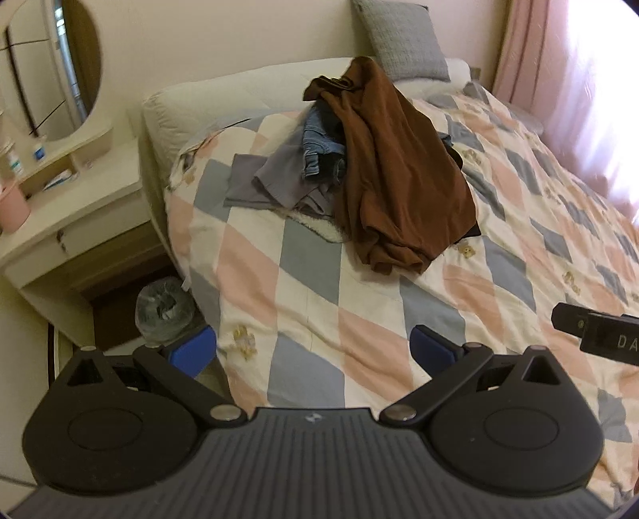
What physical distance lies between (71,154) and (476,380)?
1131 millimetres

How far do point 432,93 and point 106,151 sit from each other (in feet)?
4.273

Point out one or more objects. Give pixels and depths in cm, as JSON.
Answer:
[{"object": "grey garment", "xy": [264, 180], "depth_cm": 58.1}, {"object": "brown garment", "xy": [393, 168], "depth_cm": 53.8}, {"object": "grey cushion", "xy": [403, 40], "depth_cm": 89.4}, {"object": "bin", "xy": [164, 311], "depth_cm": 107.1}, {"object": "checked quilt", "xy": [312, 288], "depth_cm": 55.1}, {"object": "cream dressing table", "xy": [68, 208], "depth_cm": 62.7}]

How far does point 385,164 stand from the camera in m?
0.535

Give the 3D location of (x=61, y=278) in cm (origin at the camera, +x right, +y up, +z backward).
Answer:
(-106.7, -9.0, -90.9)

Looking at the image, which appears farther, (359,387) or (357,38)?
(357,38)

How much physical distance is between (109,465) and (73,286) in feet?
4.501

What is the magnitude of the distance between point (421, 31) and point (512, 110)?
87.0 centimetres

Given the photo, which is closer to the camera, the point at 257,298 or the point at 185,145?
the point at 257,298

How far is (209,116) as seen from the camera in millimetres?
778

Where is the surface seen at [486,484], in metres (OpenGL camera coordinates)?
(0.031, -0.041, -0.035)

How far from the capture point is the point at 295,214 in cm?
59.8

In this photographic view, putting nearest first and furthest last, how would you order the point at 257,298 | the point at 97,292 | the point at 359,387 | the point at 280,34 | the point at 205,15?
the point at 359,387, the point at 257,298, the point at 205,15, the point at 280,34, the point at 97,292

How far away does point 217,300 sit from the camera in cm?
53.7

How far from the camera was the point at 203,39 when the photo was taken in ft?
2.469

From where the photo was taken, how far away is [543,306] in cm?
52.9

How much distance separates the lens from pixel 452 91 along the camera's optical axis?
1.078 metres

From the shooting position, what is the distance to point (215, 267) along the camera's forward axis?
0.550 meters
